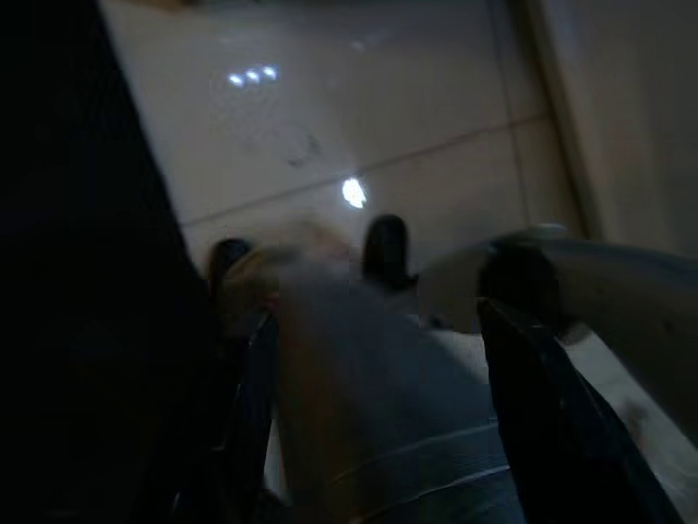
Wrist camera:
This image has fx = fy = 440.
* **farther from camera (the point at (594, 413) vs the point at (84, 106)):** the point at (84, 106)
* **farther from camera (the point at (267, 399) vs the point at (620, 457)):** the point at (267, 399)
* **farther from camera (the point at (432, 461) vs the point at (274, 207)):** the point at (274, 207)
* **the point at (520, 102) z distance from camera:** 67.8 cm
